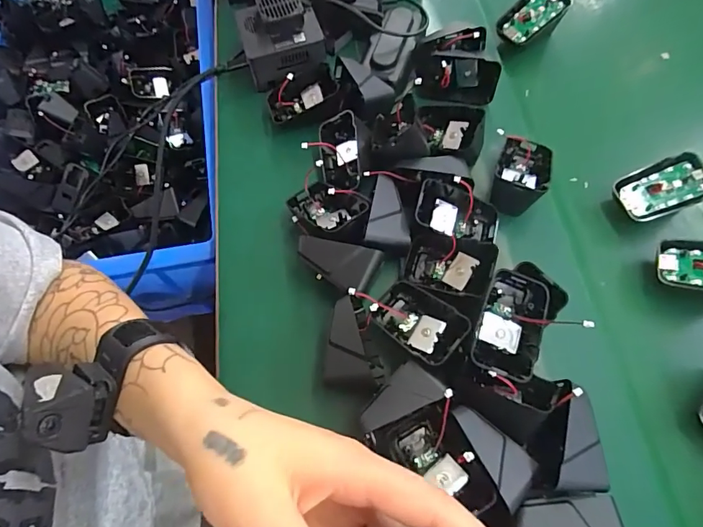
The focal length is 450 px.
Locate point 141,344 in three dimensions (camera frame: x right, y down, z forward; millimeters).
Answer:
(-121, 46, 255)

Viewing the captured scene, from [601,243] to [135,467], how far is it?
1.378 feet

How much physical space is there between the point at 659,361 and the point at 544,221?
5.45 inches

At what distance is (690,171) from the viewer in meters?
0.38

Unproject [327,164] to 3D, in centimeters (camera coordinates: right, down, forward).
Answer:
(-2.2, -9.0, 40.6)

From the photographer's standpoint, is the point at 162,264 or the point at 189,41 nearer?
the point at 162,264

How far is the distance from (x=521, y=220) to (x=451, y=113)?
114mm

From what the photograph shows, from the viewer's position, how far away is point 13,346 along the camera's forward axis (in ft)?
0.95

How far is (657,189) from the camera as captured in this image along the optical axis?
1.263 ft

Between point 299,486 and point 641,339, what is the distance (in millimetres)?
308

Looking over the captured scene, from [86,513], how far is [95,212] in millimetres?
366

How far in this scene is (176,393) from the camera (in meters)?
0.22

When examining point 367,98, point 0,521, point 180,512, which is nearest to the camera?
point 0,521

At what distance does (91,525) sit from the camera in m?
0.30

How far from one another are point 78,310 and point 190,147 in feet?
1.20

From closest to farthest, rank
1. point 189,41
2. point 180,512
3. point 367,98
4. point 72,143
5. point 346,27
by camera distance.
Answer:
1. point 180,512
2. point 367,98
3. point 346,27
4. point 72,143
5. point 189,41

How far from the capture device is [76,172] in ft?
1.72

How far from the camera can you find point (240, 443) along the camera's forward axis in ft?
0.63

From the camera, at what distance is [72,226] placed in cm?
53.3

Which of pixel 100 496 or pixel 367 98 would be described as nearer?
pixel 100 496

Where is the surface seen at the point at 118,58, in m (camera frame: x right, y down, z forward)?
(-0.333, -0.292, 0.627)

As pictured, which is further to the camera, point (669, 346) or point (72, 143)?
point (72, 143)

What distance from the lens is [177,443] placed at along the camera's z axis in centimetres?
20.4
